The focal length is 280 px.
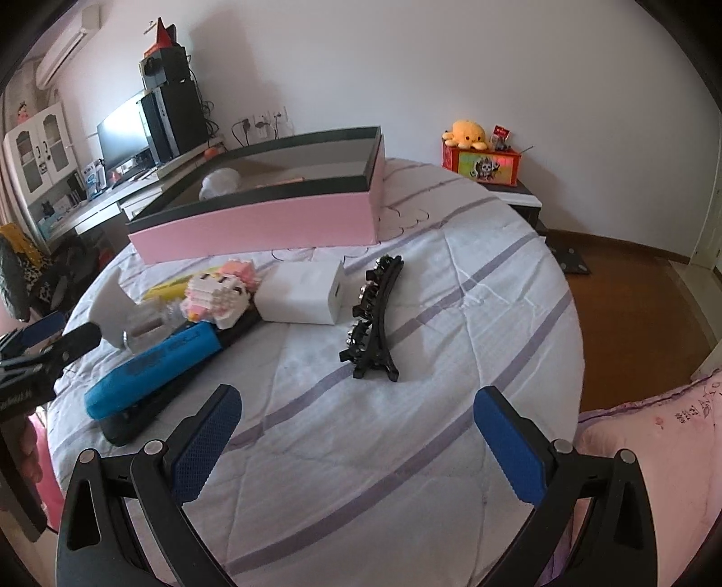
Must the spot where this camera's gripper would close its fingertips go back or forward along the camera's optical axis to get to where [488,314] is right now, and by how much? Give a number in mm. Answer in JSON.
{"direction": "forward", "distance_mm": 23}

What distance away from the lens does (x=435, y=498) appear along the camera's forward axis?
89 millimetres

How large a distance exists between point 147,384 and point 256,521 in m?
0.094

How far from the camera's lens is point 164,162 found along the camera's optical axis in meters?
0.872

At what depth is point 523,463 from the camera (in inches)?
2.46

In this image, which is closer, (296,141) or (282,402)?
(282,402)

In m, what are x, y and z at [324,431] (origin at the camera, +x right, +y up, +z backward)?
(-0.014, -0.055, -0.117)

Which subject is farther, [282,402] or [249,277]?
[249,277]

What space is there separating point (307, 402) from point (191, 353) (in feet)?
0.237

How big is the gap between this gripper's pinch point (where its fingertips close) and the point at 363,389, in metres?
0.003

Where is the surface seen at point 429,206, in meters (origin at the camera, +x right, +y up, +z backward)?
(0.072, 0.100, -0.252)

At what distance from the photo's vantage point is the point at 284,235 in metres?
0.222

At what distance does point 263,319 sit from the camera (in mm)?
171

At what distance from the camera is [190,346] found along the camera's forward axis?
0.137 m

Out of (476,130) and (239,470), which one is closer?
(239,470)

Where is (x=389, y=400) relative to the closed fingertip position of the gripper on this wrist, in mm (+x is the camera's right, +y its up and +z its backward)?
(15, -6, 5)

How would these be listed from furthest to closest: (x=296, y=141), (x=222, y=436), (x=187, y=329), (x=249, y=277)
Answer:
(x=296, y=141) > (x=249, y=277) > (x=187, y=329) > (x=222, y=436)

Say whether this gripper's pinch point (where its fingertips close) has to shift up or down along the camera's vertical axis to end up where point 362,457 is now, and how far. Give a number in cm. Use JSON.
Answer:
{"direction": "down", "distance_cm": 2.6}

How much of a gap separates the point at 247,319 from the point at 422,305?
108mm

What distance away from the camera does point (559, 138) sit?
0.917m

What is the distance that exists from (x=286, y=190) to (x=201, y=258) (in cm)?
12.1

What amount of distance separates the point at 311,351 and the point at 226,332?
5.5 cm

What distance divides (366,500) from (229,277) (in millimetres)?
140

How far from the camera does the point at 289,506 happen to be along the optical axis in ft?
0.302

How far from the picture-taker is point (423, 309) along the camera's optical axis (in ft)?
0.529

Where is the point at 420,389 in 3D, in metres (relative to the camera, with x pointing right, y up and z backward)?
(0.031, -0.038, -0.126)

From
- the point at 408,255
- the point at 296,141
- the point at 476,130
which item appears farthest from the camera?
the point at 476,130
